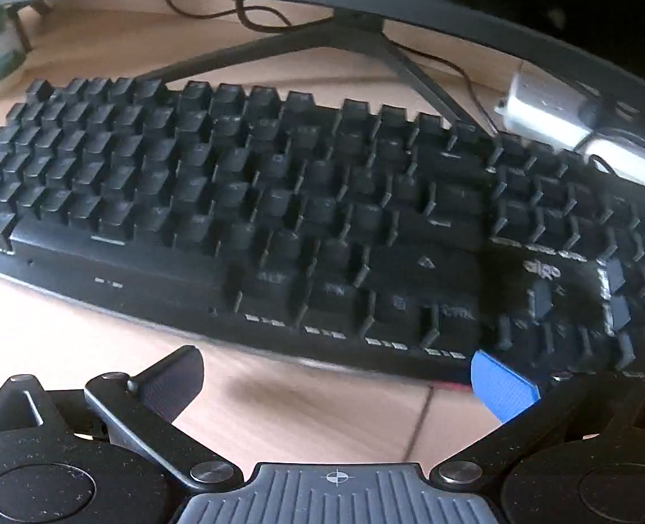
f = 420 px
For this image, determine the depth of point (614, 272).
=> Point (614, 272) sits 14.9 centimetres from the camera.
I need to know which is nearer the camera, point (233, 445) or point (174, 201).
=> When point (233, 445) and point (174, 201) are compared by distance to the camera, the closer is point (233, 445).
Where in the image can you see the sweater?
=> I don't see any sweater in this image.
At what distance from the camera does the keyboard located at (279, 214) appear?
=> The camera's distance to the keyboard located at (279, 214) comes out to 16.7 centimetres.
